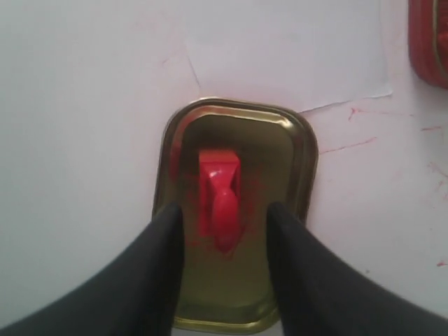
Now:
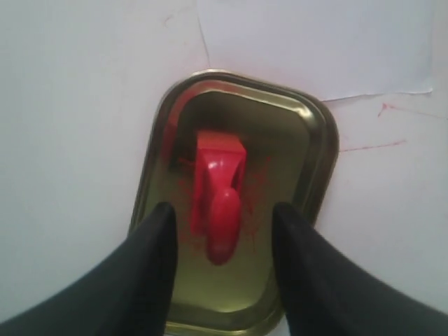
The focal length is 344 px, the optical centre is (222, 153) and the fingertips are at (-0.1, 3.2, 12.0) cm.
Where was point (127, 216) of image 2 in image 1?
[144, 222]
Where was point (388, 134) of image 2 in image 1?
[359, 133]
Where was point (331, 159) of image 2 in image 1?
[313, 161]
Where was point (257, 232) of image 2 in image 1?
[255, 230]
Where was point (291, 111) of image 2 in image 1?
[275, 124]
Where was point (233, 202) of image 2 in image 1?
[229, 199]
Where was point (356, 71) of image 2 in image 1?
[325, 84]
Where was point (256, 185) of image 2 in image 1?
[252, 190]
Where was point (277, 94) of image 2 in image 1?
[262, 111]
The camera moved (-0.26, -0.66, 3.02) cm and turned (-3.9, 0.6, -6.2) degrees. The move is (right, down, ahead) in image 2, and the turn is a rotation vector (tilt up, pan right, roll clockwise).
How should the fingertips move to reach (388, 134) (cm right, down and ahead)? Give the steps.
Same point in image 1: (359, 133)
Lens distortion: small
With the camera's turn undone = (359, 133) rotated by (3.9, -0.6, 6.2) degrees = (358, 124)
Disparity in x = 358 − 388 = -30 px
Pixels from centre = 358 − 222 = 136 px
Depth = (focal length × move right − pixels from centre × move ahead) ÷ disparity = (344 × (-0.26) − 136 × 3.02) ÷ (-30) = (-89.44 − 410.72) ÷ (-30) = -500.16 ÷ (-30) = 16.7 cm
Right of the camera ≈ 7.9 cm
Down from the camera ≈ -0.9 cm
Offset = (right, down, depth) − fingertips = (7.9, -0.9, 16.7) − (-0.1, 3.2, 12.0) = (8.0, -4.1, 4.7) cm
Would the fingertips close on that exact spot? no
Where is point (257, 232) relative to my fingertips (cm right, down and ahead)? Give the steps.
Same point in image 1: (255, 230)
Lens distortion: small
With the camera's turn undone = (255, 230) rotated by (3.9, -0.6, 6.2) degrees = (244, 209)
Disparity in y = 209 − 232 = -23 px
Pixels from centre = 209 − 153 = 56 px
Depth = (focal length × move down − pixels from centre × move ahead) ÷ disparity = (344 × (-0.66) − 56 × 3.02) ÷ (-23) = (-227.04 − 169.12) ÷ (-23) = -396.16 ÷ (-23) = 17.2 cm
Right of the camera = (x − centre x) × depth ÷ focal length = (257 − 222) × 17.2 ÷ 344 = 1.8 cm
Down from the camera = (y − centre y) × depth ÷ focal length = (232 − 153) × 17.2 ÷ 344 = 3.9 cm
Offset = (right, down, depth) − fingertips = (1.8, 3.9, 17.2) − (-0.1, 3.2, 12.0) = (1.9, 0.7, 5.2) cm
Would the fingertips close on that exact spot? no
